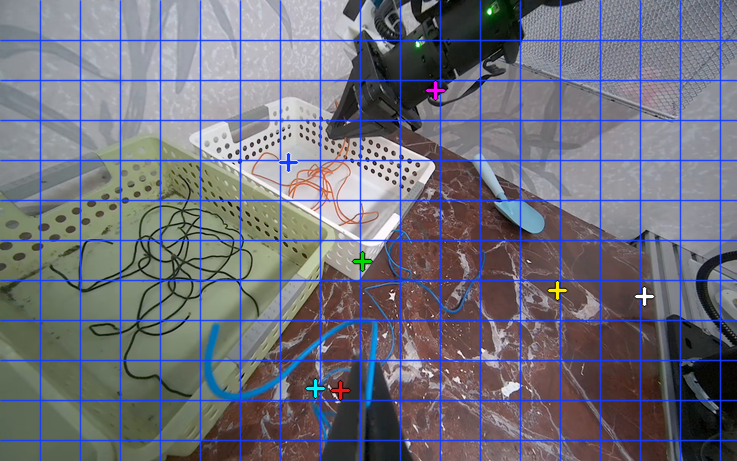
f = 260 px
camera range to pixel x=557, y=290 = 38.7 cm
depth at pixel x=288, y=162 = 47.4 cm
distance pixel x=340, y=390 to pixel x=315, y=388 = 2.5 cm
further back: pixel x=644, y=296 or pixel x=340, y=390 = pixel x=644, y=296
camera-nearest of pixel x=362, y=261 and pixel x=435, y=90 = pixel x=435, y=90
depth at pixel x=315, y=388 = 25.3 cm
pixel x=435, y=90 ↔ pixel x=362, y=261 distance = 18.5 cm
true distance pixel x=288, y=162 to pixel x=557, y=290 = 48.1 cm
